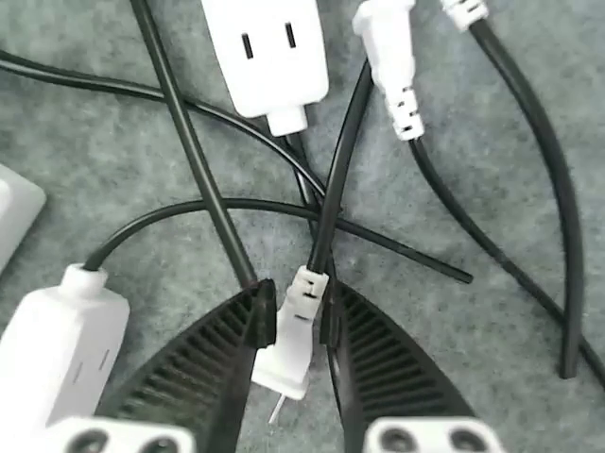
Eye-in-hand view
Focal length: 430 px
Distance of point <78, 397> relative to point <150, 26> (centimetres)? 11.1
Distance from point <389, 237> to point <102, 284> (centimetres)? 9.0
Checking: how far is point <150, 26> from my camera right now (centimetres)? 12.9
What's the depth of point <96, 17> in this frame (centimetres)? 13.3
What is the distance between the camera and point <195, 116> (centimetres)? 13.7
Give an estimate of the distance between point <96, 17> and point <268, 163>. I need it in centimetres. 7.0
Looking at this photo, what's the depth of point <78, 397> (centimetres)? 12.1
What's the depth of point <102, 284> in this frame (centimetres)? 12.6
